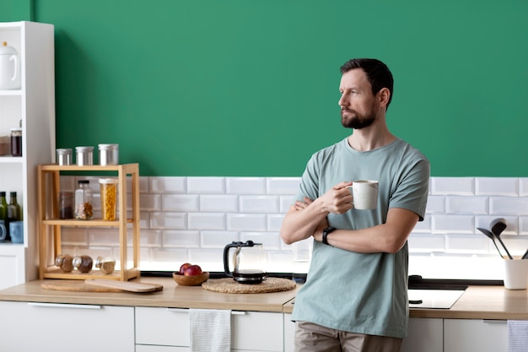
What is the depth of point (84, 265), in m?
4.496
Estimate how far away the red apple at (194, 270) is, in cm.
425.8
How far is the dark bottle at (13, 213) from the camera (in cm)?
462.9
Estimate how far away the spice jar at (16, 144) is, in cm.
449.2
